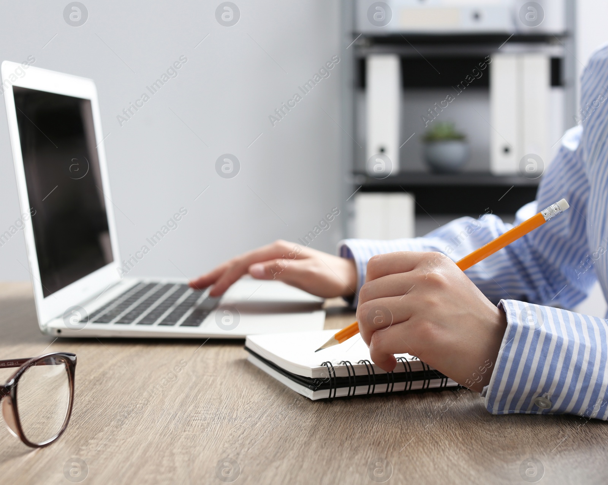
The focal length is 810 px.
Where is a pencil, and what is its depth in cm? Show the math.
Location: (475, 257)
Edge pixels: (317, 350), (567, 202)
Size in the image = √((567 − 317)² + (350 − 202)²) = 291 px
Physical size ≈ 17.8 cm
Depth = focal length × physical size / size in the image = 810 × 17.8 / 291 = 49.5 cm
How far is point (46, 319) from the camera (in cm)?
59.8
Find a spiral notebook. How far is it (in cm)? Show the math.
Location: (336, 366)
Edge pixels: (245, 348), (456, 386)
Size in the image = √((456 − 245)² + (386 − 348)²) = 214 px
Physical size ≈ 13.2 cm
Depth = focal length × physical size / size in the image = 810 × 13.2 / 214 = 50.0 cm
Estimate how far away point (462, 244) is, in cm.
73.4
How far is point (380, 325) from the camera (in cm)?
47.8
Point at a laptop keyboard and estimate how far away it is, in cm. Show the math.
Location: (157, 305)
Edge pixels: (91, 314), (217, 302)
Size in the image = √((217 − 91)² + (314 − 302)²) = 127 px
Physical size ≈ 10.4 cm
Depth = focal length × physical size / size in the image = 810 × 10.4 / 127 = 66.3 cm
